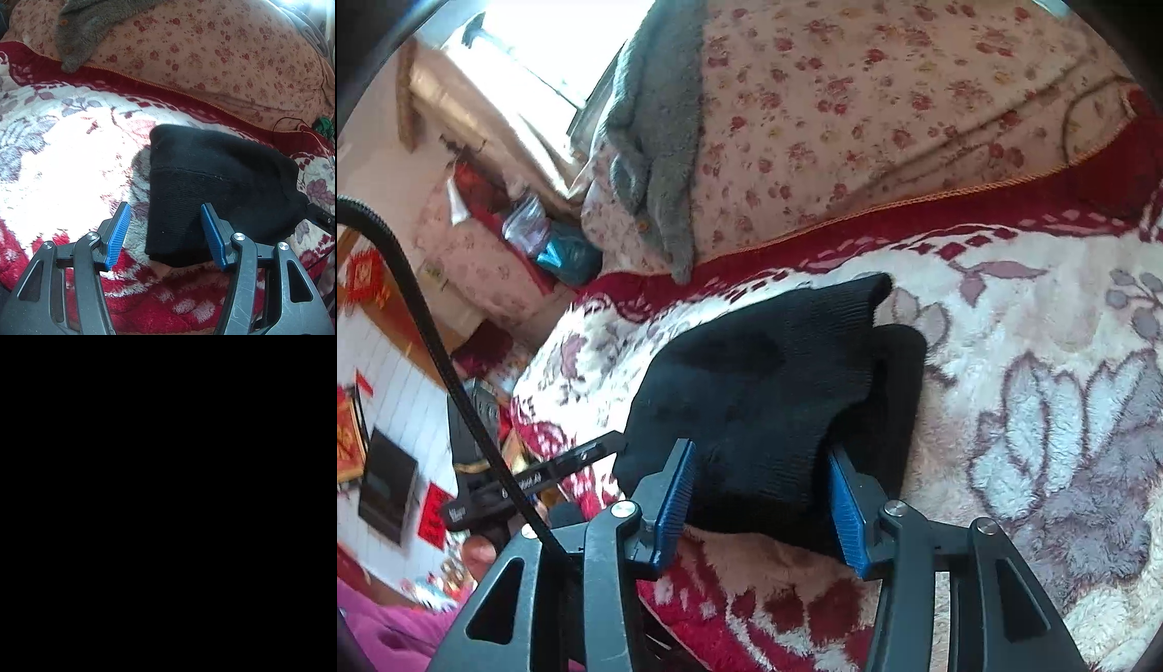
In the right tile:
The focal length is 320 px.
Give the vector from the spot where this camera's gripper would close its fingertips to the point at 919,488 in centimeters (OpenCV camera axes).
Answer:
(8.1, 2.4, 0.5)

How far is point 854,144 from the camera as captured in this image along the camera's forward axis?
327 millimetres

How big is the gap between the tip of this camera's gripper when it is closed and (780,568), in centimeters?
8.4

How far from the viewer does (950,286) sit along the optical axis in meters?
0.201

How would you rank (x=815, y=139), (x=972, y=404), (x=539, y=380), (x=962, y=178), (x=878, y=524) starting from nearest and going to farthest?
(x=878, y=524) → (x=972, y=404) → (x=962, y=178) → (x=815, y=139) → (x=539, y=380)

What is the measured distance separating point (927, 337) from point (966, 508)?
0.113 m

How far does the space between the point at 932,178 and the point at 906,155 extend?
0.042 meters

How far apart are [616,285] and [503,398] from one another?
1.073m

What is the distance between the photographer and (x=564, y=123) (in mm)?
813

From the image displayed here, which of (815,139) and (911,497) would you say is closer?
(911,497)

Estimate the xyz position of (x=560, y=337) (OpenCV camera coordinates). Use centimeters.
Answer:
(-51.1, -7.2, 72.9)

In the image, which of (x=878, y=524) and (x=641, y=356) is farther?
(x=641, y=356)

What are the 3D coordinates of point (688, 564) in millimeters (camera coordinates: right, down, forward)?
(-49, 148, 200)

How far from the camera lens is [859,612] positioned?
0.366 ft

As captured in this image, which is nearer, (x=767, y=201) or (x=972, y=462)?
(x=972, y=462)

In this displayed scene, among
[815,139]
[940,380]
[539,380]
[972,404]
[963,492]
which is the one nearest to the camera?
[963,492]

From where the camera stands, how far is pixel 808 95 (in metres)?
0.331

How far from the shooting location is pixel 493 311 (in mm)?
1288

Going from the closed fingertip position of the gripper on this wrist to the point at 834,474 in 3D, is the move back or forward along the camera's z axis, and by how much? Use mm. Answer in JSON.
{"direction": "back", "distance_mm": 31}

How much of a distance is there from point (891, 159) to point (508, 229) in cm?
112.6

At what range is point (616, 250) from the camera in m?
0.818

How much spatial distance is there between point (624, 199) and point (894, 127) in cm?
57.7

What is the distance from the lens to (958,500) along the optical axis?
0.116m

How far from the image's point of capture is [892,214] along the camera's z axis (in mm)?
332

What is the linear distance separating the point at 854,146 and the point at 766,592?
0.468 m

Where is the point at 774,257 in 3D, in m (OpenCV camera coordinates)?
(0.031, -0.160, 0.457)

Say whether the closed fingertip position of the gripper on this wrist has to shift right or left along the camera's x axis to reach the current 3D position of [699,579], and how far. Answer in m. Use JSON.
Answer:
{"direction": "left", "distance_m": 0.040}
